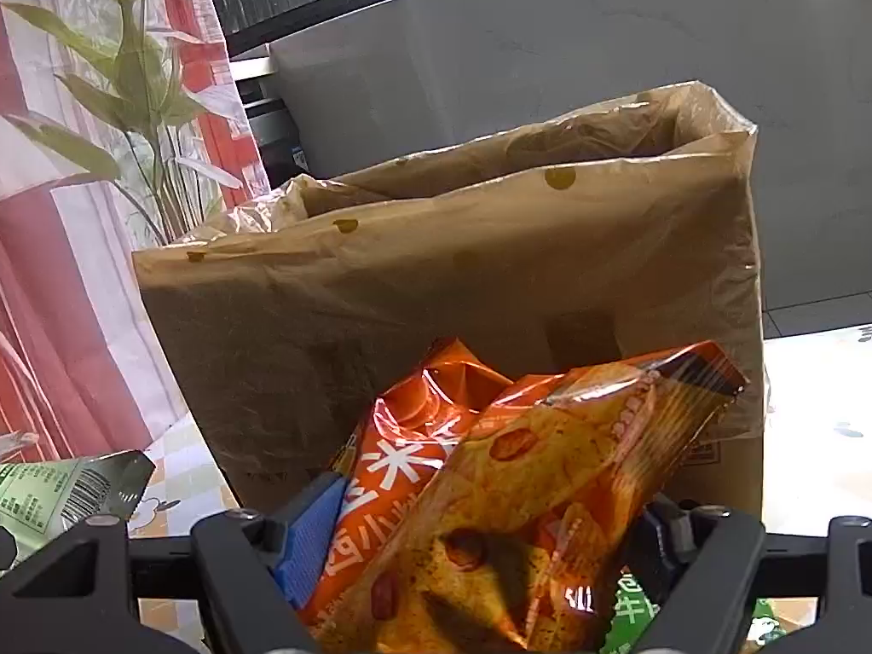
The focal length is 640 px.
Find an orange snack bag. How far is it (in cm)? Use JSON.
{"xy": [500, 558], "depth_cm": 10.3}
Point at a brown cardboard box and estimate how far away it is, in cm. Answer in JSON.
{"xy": [595, 234], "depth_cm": 22.3}
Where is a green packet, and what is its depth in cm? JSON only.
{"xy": [36, 500], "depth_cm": 22.6}
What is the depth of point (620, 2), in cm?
130.7
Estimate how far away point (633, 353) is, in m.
0.246
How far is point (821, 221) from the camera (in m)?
1.435
